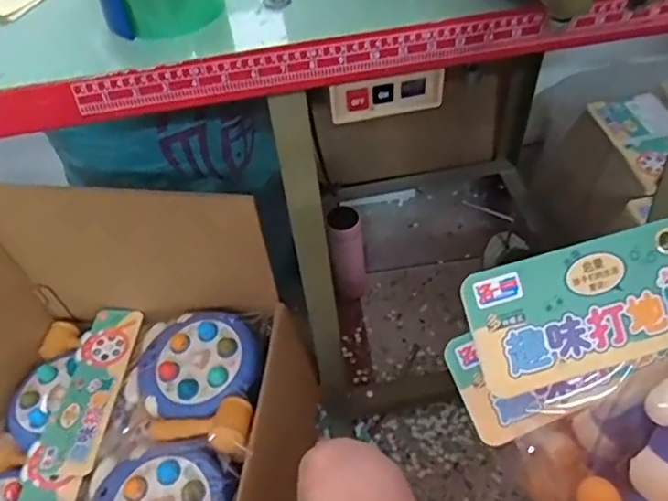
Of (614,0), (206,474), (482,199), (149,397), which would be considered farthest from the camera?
(482,199)

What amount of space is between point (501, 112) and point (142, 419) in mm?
887

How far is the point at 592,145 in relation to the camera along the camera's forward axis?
41.21 inches

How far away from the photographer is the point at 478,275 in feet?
0.956

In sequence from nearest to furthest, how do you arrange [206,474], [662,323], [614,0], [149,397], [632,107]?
[662,323]
[614,0]
[206,474]
[149,397]
[632,107]

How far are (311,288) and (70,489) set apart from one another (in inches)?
14.58

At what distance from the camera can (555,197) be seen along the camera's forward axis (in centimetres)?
114.4

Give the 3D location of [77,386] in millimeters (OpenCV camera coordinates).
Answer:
(-341, 181, 738)

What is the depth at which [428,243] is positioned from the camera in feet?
4.117

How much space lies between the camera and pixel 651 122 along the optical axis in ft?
3.337

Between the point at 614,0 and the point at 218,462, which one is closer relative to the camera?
the point at 614,0

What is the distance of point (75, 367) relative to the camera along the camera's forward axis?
0.762 metres

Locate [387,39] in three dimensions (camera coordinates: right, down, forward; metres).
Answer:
(0.046, -0.181, 0.475)

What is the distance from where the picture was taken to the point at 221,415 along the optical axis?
64.0 centimetres

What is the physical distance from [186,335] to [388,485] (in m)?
0.367

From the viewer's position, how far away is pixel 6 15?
0.516 m

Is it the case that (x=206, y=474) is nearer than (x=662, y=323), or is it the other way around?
(x=662, y=323)

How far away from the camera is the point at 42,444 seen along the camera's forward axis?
68.6 centimetres

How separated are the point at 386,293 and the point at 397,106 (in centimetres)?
65.1

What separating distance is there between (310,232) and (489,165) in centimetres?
73.6

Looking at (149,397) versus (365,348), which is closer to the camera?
(149,397)

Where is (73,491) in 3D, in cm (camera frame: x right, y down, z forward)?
(-30.4, 28.2, 64.9)

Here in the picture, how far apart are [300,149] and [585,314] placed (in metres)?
0.365
